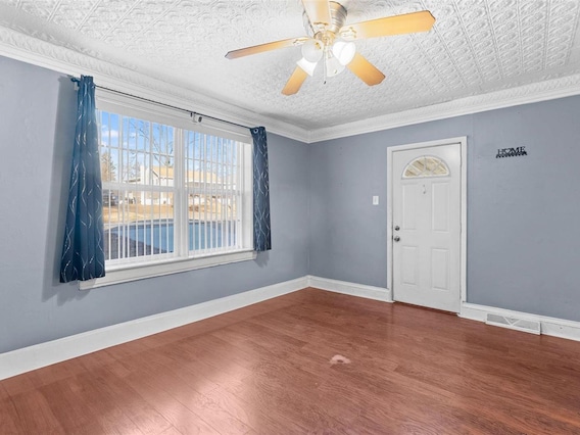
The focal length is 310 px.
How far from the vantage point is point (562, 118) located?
118 inches

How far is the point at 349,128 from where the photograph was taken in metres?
4.58

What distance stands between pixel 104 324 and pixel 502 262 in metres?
4.10

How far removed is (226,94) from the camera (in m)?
3.51

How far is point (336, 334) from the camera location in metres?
3.16

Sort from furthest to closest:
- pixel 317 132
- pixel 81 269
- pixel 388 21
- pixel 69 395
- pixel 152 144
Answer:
pixel 317 132, pixel 152 144, pixel 81 269, pixel 69 395, pixel 388 21

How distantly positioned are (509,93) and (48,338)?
492 centimetres

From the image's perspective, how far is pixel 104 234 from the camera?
2928mm

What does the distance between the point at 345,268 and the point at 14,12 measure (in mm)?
4301

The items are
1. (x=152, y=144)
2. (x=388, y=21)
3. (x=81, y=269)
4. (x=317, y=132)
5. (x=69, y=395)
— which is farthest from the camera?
(x=317, y=132)

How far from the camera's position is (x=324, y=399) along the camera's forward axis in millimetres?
2059

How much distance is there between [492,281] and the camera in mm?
3414

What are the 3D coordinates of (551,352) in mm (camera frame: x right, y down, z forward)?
(2321, 1198, 2649)

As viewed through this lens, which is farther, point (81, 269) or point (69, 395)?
point (81, 269)

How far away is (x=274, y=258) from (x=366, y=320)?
1.60m

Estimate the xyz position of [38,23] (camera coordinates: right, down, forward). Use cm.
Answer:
(-176, -136, 225)

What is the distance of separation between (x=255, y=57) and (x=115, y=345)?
2.88m

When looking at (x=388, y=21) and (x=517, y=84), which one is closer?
(x=388, y=21)

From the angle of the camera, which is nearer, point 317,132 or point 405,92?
point 405,92

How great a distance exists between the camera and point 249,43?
2405 mm

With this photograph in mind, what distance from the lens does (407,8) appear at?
196cm

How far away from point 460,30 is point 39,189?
135 inches

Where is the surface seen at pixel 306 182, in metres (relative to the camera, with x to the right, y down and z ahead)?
(0.29, -0.58, 5.14)
